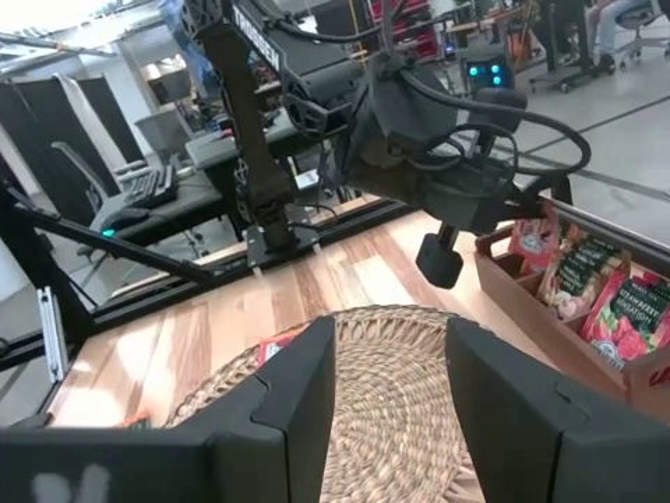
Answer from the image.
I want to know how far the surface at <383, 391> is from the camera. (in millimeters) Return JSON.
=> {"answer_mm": 427}
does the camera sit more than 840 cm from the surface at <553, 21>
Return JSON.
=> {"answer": false}
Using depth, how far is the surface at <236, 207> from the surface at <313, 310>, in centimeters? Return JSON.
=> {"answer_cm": 61}
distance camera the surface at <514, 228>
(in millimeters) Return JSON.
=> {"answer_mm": 484}
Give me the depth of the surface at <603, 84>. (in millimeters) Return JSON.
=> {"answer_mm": 4244}
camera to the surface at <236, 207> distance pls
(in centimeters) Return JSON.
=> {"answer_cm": 115}
